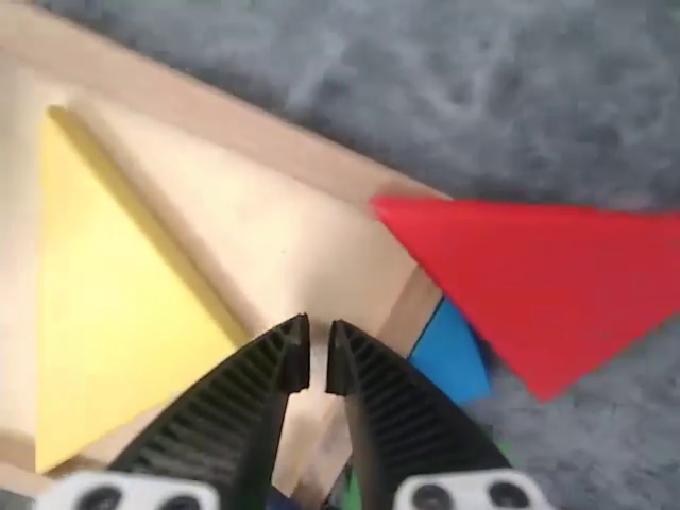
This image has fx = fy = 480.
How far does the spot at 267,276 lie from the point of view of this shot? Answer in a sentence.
From where the picture was taken, the spot at 267,276 is about 11.9 centimetres away.
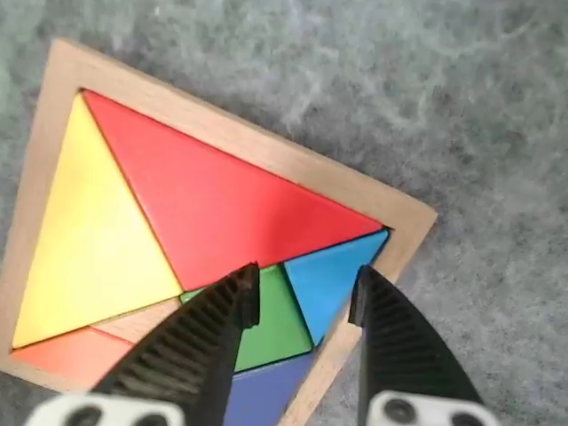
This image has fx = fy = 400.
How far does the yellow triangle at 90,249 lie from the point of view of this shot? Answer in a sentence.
From where the picture was taken, the yellow triangle at 90,249 is about 13.1 centimetres away.
